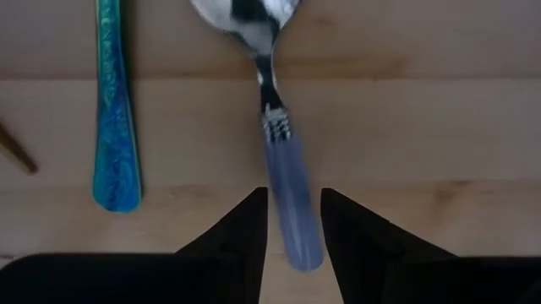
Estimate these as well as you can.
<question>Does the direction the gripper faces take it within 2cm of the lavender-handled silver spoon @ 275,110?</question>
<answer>no</answer>
